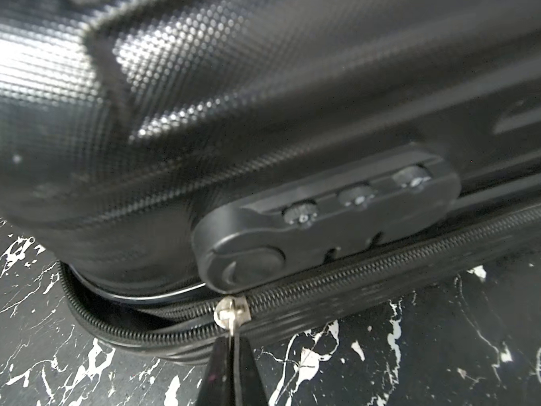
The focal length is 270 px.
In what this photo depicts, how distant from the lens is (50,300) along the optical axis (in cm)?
22.4

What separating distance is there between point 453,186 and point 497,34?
37 mm

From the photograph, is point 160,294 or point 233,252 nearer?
point 233,252

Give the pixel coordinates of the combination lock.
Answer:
(327, 222)

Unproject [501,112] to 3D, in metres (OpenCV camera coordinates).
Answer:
(0.063, -0.024, 0.084)

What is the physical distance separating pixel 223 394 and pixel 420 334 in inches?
7.01

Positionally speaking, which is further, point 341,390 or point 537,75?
point 341,390

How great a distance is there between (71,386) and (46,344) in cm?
4.5

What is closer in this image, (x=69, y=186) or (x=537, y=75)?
(x=69, y=186)

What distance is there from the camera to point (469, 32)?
0.066m

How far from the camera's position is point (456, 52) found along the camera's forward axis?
0.221 ft

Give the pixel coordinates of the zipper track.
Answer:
[401, 261]

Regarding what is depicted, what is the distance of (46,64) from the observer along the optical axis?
0.046 meters

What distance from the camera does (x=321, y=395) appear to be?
0.592ft

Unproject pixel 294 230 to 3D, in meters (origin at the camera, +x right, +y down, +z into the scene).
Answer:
(0.006, 0.008, 0.081)

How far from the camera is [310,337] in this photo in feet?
0.654

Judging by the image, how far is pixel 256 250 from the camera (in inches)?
3.30

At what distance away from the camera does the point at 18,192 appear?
0.183 feet

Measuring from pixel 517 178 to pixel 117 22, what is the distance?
0.144 metres
